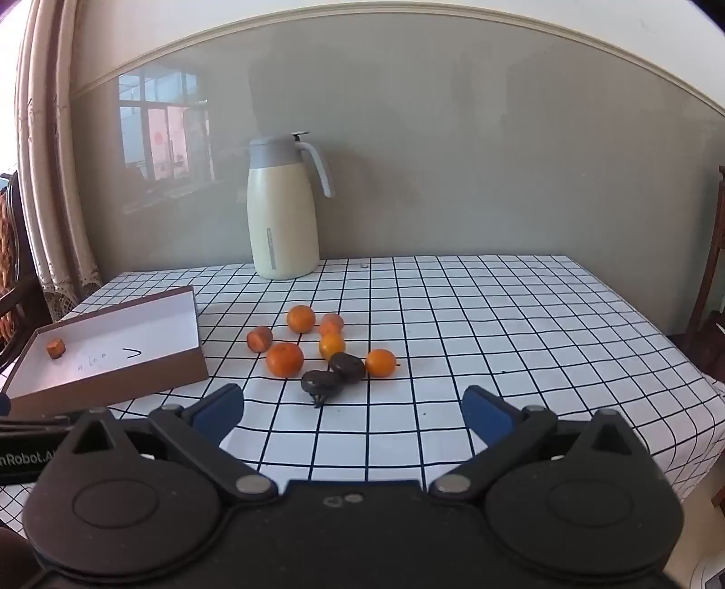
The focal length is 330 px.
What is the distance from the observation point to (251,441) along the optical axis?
0.947 ft

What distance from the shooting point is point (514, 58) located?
506 millimetres

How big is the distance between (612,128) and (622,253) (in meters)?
0.321

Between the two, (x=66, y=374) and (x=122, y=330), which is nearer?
(x=66, y=374)

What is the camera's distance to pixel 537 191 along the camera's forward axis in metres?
0.630

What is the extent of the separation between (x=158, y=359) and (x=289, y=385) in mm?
155

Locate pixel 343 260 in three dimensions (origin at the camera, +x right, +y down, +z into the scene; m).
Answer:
(-0.022, -0.100, 0.703)

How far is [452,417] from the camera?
0.305 m

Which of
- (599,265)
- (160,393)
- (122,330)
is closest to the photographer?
(160,393)

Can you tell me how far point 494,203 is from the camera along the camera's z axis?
652mm

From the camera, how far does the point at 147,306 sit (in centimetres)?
48.8

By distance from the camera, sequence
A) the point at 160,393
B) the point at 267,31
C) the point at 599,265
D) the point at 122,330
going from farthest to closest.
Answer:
the point at 599,265 > the point at 267,31 > the point at 122,330 > the point at 160,393

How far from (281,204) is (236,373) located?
1.036 feet

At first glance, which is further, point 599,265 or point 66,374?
point 599,265

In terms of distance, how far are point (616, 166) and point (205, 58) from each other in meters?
0.979

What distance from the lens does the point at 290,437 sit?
0.966 feet

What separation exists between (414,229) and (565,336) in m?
0.389

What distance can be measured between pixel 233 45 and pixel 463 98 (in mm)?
497

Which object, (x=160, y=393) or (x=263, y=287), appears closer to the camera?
(x=160, y=393)

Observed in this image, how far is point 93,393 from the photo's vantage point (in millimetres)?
306

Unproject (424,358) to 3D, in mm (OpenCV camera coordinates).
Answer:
(83, 60, 393)

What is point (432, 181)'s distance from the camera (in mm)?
643

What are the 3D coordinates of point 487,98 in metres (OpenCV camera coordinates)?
(0.273, -0.427, 0.556)
